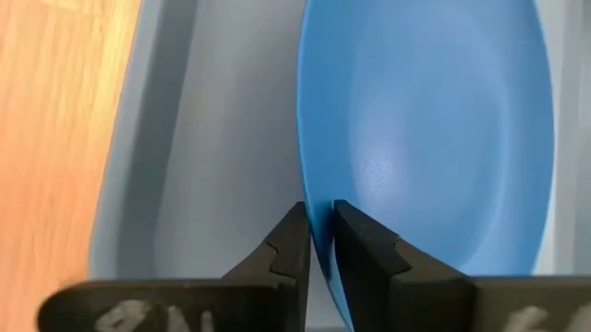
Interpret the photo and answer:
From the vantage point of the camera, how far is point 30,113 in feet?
0.421

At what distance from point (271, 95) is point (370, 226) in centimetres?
10.2

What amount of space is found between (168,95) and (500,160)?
189 millimetres

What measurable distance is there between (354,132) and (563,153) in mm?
221

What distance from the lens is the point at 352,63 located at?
126 mm

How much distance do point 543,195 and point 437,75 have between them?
4.19 inches

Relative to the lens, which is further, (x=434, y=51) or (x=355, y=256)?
(x=434, y=51)

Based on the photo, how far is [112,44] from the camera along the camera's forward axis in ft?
0.464

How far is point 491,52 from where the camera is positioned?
0.171 metres

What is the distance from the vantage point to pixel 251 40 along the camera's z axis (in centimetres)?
16.2

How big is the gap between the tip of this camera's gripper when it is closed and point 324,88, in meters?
0.048

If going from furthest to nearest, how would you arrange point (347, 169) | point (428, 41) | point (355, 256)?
point (428, 41) > point (347, 169) > point (355, 256)

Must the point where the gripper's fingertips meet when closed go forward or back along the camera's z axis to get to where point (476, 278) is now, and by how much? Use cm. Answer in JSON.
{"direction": "back", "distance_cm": 7.0}

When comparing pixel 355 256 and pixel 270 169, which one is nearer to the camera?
pixel 355 256

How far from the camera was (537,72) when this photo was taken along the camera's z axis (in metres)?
0.185

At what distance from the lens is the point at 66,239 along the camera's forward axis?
0.130m

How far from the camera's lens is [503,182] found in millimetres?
178

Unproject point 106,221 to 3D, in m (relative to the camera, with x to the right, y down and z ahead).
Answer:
(-0.074, 0.021, 0.115)

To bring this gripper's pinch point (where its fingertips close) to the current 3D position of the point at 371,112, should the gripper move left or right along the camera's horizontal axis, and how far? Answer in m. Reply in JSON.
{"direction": "right", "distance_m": 0.023}

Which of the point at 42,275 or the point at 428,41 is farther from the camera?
the point at 428,41

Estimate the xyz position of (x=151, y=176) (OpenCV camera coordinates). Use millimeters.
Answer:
(-64, 4, 132)

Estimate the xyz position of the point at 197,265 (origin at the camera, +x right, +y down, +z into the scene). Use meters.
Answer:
(-0.048, 0.048, 0.145)

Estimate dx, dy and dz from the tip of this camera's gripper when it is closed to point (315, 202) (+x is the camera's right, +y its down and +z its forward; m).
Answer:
(-0.005, -0.007, -0.012)

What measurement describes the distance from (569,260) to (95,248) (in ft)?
1.054

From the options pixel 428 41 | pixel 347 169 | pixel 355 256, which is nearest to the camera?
pixel 355 256

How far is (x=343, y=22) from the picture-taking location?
0.391 ft

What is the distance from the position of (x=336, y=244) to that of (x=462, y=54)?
0.130m
